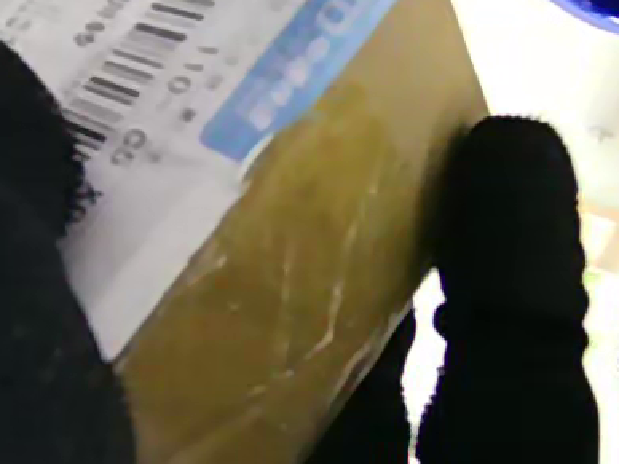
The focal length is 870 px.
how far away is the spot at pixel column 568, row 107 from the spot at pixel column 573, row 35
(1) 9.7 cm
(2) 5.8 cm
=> 2
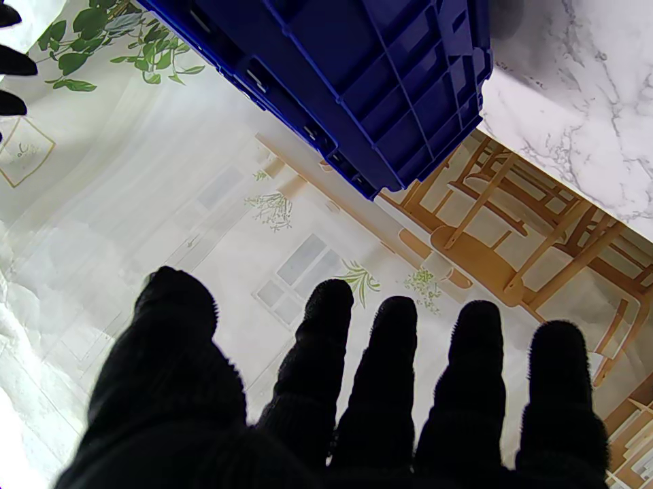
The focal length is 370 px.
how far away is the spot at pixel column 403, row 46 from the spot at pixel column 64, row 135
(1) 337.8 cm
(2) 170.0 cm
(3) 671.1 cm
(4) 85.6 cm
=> 4
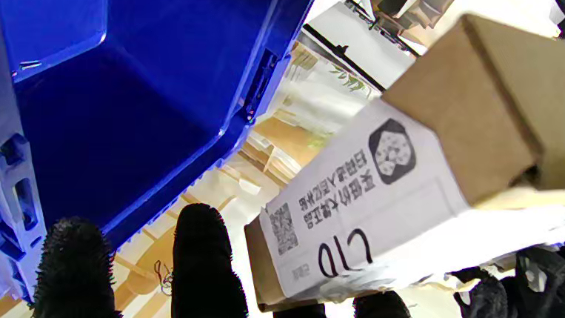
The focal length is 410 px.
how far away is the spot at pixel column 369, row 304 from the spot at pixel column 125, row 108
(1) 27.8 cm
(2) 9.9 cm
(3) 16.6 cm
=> 1
